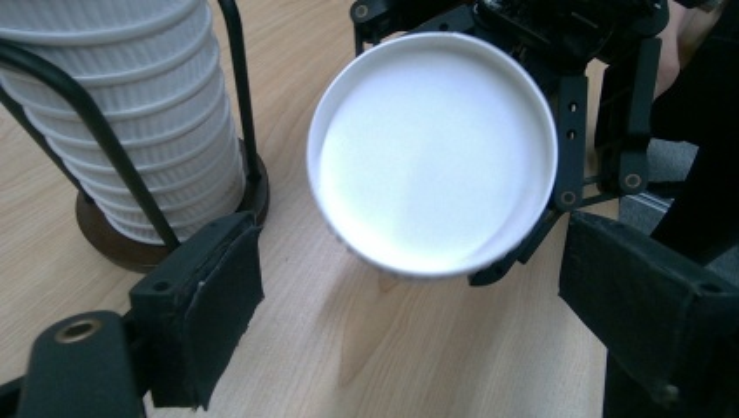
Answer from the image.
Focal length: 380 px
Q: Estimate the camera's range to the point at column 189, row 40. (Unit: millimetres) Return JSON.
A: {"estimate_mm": 138}
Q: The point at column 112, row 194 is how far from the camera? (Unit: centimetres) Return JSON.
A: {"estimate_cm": 17.2}
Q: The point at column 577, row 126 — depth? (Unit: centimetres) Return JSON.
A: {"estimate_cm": 13.4}
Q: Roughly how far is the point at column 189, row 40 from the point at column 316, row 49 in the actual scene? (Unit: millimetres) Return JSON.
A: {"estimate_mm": 234}
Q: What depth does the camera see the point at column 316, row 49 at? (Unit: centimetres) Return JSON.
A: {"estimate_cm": 35.4}
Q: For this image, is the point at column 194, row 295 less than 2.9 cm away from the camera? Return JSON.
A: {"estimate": false}
